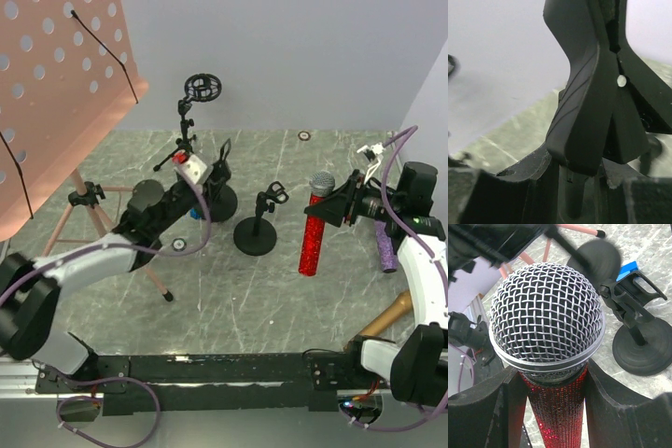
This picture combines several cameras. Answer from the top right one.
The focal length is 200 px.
From where the picture was taken, the stand clip near (591, 93) is about 7 cm away.
Between the surface at (543, 61) and the surface at (562, 137), the one that lies farther from the camera is the surface at (543, 61).
Seen from the camera, the surface at (611, 155) lies at a depth of 9 cm.
